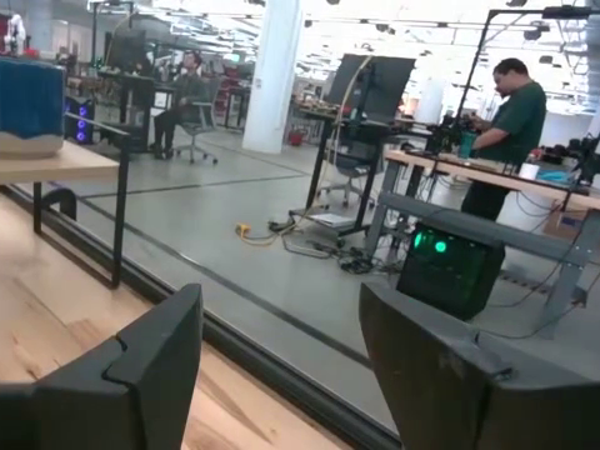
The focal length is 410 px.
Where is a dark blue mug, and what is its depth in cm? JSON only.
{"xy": [4, 91], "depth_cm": 35.4}
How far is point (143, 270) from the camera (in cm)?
49.2
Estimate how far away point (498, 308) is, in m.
2.580
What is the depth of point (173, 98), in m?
4.873
